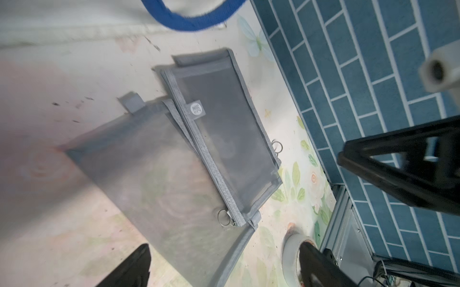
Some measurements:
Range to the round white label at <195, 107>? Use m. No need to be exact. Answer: Its depth is about 0.23 metres.
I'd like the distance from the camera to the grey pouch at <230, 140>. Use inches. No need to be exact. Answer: Around 10 inches.
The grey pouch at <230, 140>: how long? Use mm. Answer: 247 millimetres.
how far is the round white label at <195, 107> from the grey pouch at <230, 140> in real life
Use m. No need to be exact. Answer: 0.07 metres
